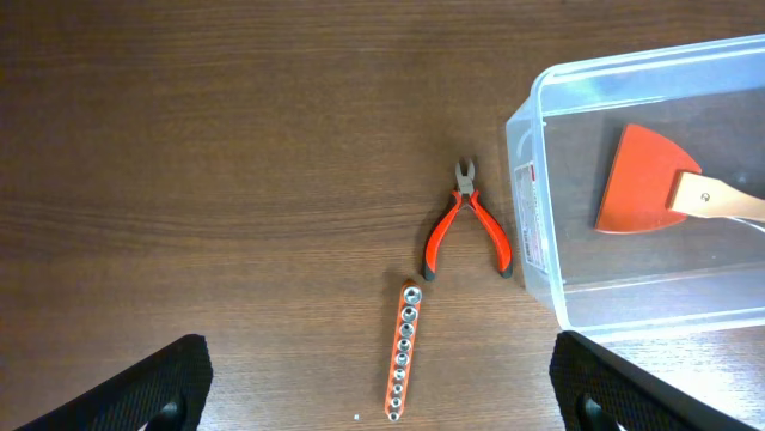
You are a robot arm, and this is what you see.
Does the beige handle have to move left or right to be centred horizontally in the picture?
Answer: Left
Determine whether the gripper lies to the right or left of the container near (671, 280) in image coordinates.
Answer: Left
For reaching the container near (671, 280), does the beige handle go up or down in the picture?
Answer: Down
